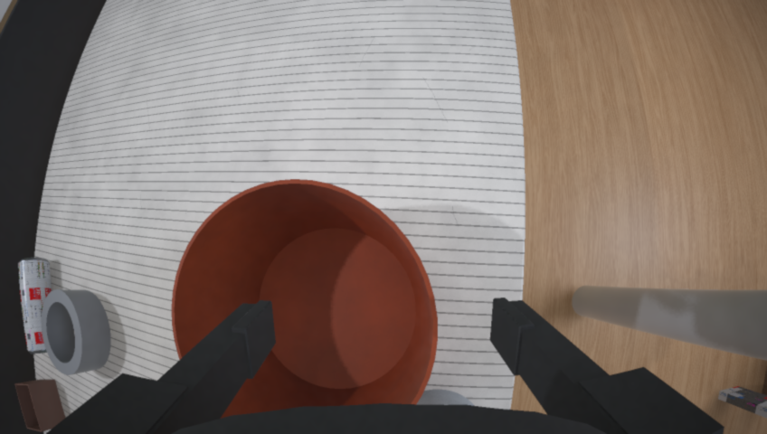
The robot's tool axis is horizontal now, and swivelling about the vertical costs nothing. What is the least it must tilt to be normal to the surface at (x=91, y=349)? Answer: 0°
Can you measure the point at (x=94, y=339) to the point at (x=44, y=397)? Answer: 7.7 inches
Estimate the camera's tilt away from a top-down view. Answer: 12°
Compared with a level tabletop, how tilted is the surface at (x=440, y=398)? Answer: 85°
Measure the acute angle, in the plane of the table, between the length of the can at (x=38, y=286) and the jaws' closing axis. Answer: 77°
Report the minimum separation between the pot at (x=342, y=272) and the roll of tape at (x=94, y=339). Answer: 8.3 inches
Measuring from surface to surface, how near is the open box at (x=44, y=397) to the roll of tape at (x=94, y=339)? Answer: 3.6 inches
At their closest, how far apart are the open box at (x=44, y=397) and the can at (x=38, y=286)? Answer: 1.8 inches
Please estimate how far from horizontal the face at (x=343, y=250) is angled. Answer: 0°
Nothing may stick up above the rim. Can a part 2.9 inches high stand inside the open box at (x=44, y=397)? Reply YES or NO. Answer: NO
